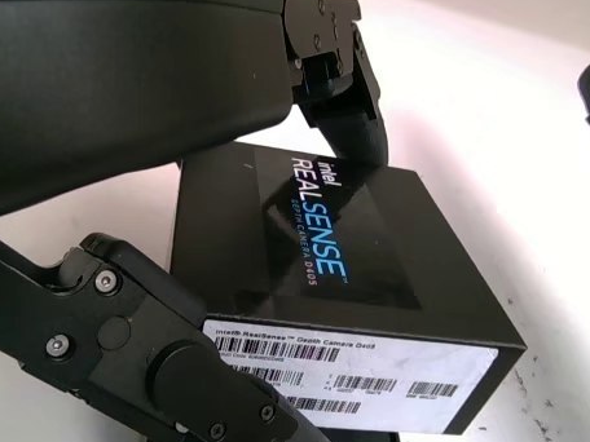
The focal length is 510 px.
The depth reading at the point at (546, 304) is 33.6 cm.
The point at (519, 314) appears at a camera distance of 32.0 cm.
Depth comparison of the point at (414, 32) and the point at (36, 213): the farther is the point at (414, 32).
